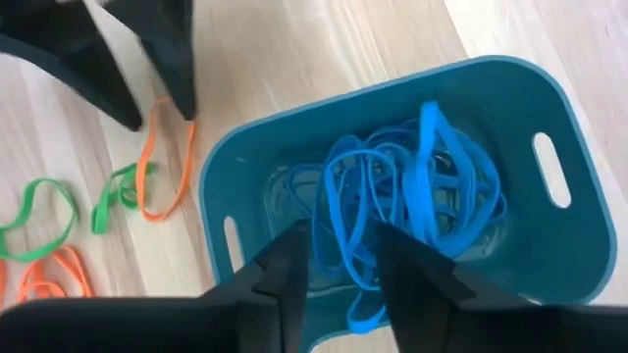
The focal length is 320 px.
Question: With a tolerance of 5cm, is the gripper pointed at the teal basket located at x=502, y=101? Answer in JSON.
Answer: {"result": false}

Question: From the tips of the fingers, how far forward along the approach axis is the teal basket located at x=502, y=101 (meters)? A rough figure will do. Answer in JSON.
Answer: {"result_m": 0.05}

